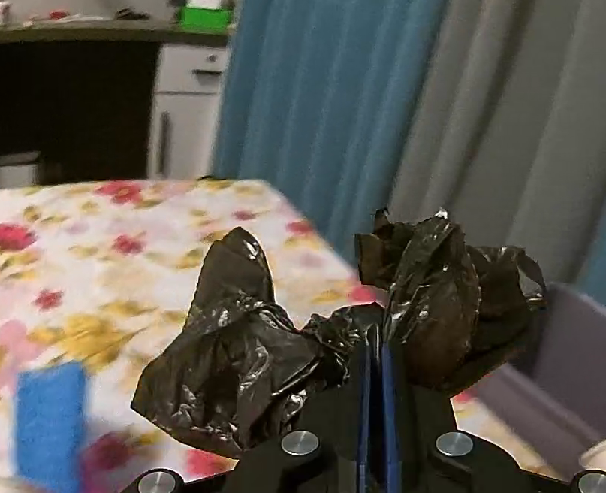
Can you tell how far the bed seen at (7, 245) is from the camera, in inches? 17.3 in.
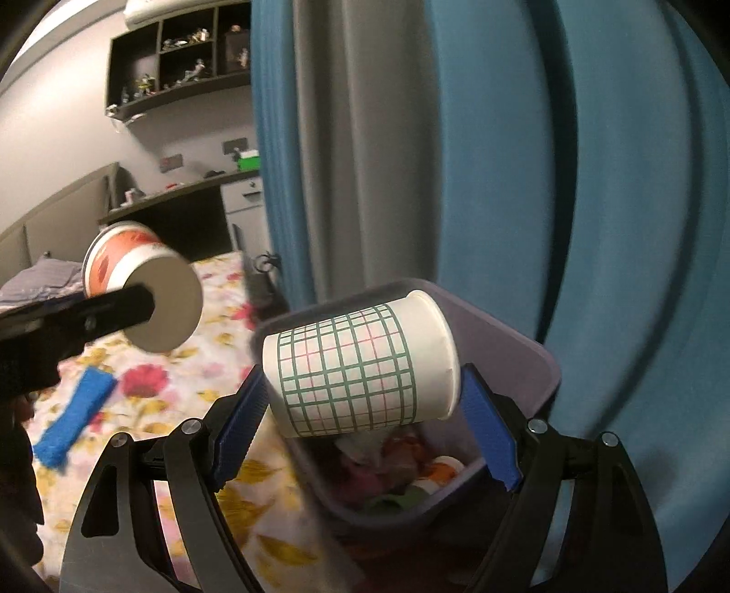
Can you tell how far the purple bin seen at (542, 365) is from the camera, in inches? 8.7 in.
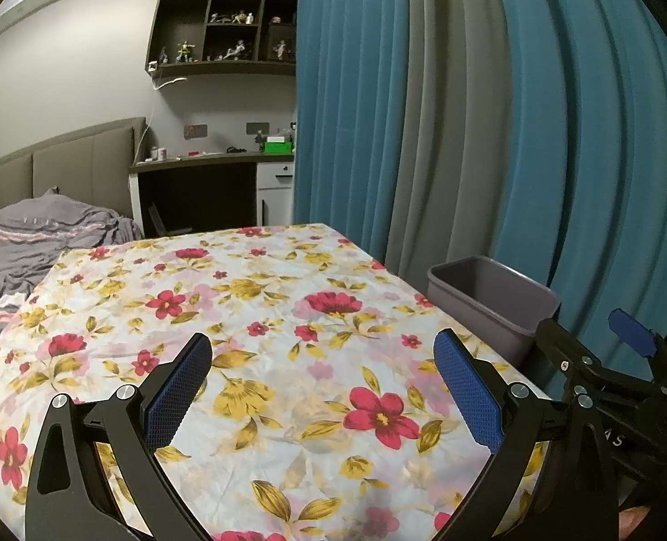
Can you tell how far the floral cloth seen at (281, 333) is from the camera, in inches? 14.1 in.
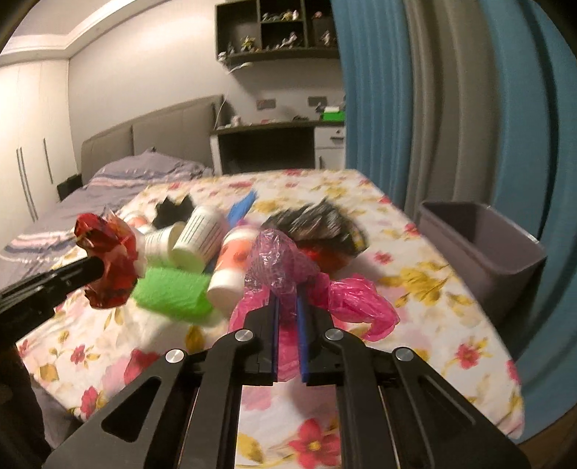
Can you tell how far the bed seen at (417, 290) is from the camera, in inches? 9.5 in.
